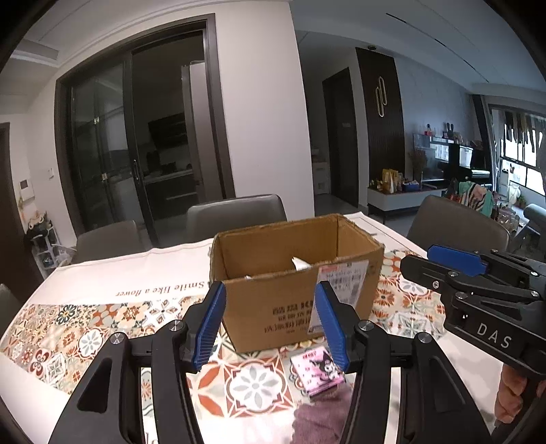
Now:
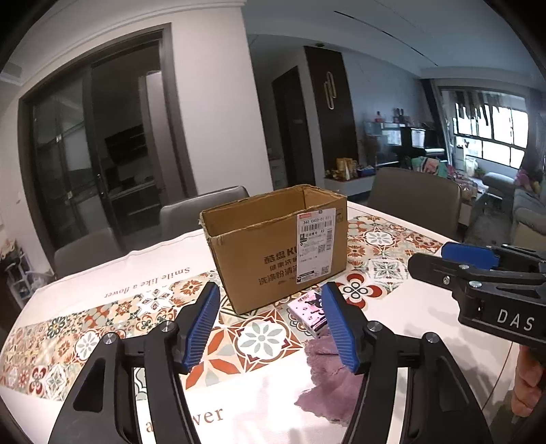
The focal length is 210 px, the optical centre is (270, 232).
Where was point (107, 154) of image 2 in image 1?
[150, 138]
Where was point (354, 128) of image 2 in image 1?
[402, 138]
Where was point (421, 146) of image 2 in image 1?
[468, 166]
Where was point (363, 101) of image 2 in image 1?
[414, 112]
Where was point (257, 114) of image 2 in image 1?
[304, 115]
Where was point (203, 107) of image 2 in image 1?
[247, 102]
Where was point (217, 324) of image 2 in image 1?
[215, 358]
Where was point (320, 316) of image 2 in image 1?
[320, 382]
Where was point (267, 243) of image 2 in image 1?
[277, 295]
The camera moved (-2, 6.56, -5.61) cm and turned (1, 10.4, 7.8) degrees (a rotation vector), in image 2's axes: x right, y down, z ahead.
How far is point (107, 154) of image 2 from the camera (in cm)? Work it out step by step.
In image 1: (150, 138)
Lens distortion: too large to triangulate
Depth by eye ≈ 251.1 cm
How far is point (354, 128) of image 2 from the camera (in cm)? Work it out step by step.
In image 1: (402, 138)
Lens distortion: too large to triangulate
Depth by eye ≈ 259.2 cm
